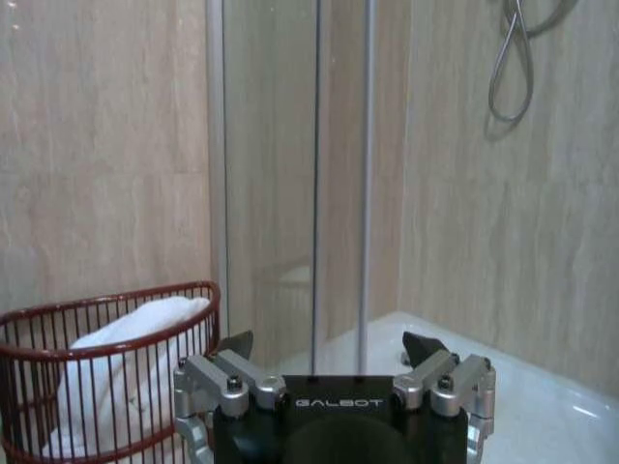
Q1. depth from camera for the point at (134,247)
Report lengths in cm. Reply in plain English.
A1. The point at (134,247) has a depth from the camera of 71.9cm.

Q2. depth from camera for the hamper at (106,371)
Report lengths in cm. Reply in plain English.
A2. The hamper at (106,371) has a depth from the camera of 50.2cm.

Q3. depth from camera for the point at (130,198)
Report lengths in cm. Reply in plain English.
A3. The point at (130,198) has a depth from the camera of 70.4cm.

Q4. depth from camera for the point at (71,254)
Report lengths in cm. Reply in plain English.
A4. The point at (71,254) has a depth from the camera of 64.8cm.

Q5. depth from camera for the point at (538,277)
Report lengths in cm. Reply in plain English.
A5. The point at (538,277) has a depth from the camera of 100.3cm.

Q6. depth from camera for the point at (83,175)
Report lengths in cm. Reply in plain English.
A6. The point at (83,175) has a depth from the camera of 64.8cm.

